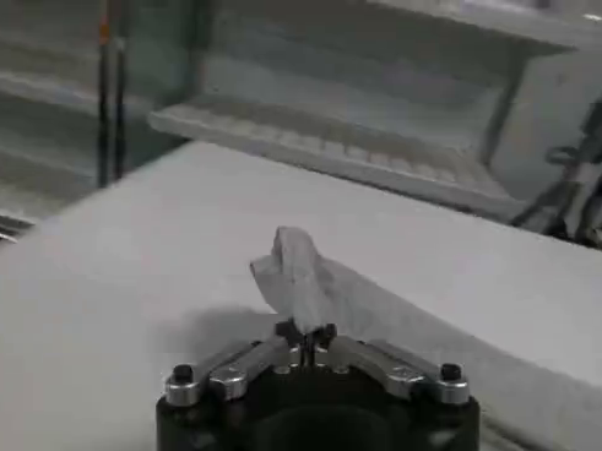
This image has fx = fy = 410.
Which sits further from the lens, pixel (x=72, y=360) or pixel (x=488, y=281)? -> My answer is pixel (x=488, y=281).
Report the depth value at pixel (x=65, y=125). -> I'd say 129.7 cm.
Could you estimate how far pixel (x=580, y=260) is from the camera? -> 55.6 cm, roughly.
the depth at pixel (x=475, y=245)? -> 52.0 cm from the camera.
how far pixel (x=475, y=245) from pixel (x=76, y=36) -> About 135.5 cm apart.
